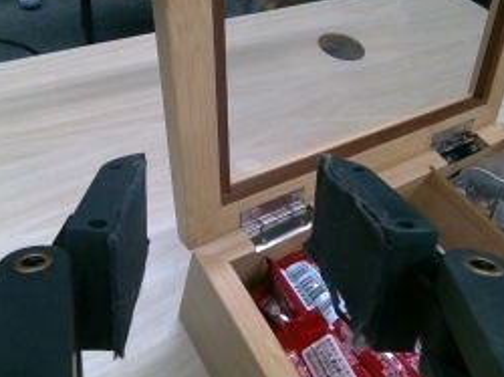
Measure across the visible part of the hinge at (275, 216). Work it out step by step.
Physical size ≈ 1.9 cm
Opposite edges: (269, 202), (286, 239)
Apparent size = sqrt((286 - 269)^2 + (239 - 202)^2) = 41 px
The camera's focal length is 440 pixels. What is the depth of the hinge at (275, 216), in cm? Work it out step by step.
Distance from the camera = focal length * physical size / apparent size = 440 * 1.9 / 41 = 20.4 cm
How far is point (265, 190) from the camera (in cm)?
20.5
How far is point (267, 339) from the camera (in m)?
0.17
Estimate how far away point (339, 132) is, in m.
0.22
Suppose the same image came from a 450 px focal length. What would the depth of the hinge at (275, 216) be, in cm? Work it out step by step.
Distance from the camera = focal length * physical size / apparent size = 450 * 1.9 / 41 = 20.9 cm
